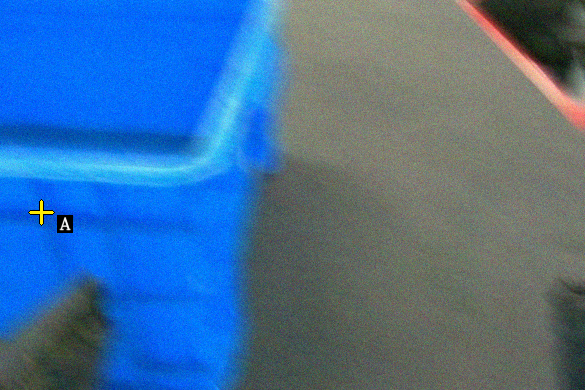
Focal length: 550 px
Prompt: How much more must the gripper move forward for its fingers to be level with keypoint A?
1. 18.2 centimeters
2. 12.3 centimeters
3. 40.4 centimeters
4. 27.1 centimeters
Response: 2

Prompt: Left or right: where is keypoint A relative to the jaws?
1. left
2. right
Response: 1

